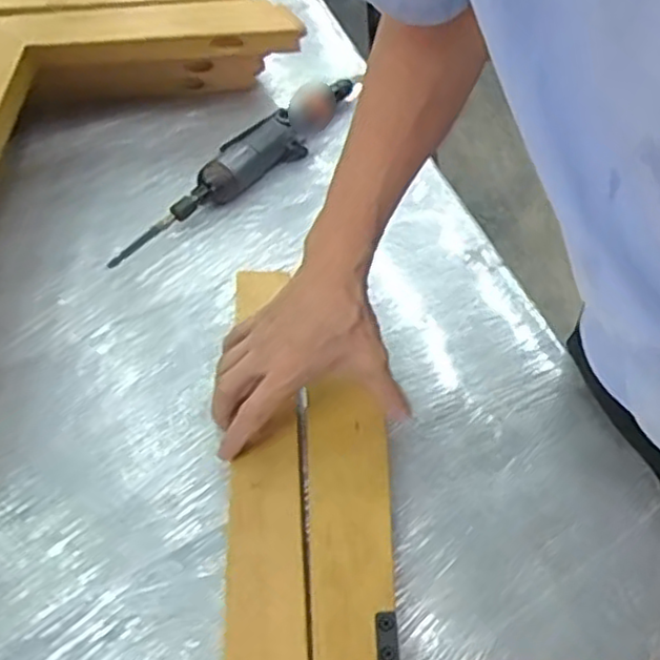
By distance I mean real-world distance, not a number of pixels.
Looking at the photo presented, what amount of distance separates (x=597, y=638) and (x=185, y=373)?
0.386 metres

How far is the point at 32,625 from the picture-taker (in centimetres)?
52.4

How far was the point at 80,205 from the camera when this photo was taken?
0.765 m

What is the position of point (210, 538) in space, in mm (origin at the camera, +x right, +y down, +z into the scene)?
(-84, 153, 547)

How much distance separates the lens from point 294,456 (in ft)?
1.835

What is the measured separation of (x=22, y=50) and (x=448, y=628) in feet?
2.122

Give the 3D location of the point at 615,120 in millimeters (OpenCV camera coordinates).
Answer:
(112, -82, 266)

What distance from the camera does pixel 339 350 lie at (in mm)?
522

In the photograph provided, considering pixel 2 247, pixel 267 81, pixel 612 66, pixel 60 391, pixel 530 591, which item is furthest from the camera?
pixel 267 81

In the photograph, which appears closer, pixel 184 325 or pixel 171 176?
pixel 184 325

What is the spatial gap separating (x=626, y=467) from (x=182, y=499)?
0.347 m

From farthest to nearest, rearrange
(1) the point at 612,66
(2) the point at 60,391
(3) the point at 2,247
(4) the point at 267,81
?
(4) the point at 267,81
(3) the point at 2,247
(2) the point at 60,391
(1) the point at 612,66

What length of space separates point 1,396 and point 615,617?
1.676 ft

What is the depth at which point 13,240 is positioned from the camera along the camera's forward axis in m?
0.744

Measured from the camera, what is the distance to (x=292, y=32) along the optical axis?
2.453 ft

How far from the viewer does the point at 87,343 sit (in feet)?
2.168

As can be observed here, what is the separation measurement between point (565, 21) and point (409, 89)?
8.16 inches

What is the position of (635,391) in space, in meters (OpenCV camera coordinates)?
(0.211, 0.043, 0.466)

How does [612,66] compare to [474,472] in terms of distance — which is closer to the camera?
[612,66]

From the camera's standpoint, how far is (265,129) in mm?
763

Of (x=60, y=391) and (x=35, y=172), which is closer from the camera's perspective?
(x=60, y=391)

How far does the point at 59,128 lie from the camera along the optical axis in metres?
0.810

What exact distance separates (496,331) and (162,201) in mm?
367
